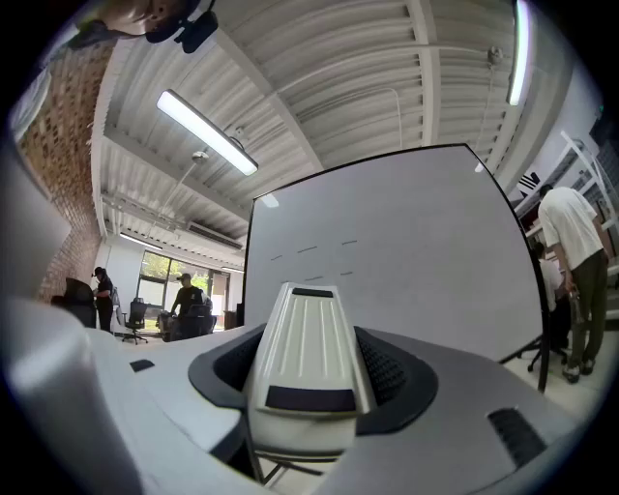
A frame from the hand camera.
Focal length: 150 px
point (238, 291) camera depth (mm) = 4090
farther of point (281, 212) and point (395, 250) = point (281, 212)
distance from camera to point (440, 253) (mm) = 364
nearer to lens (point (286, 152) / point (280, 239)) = point (280, 239)
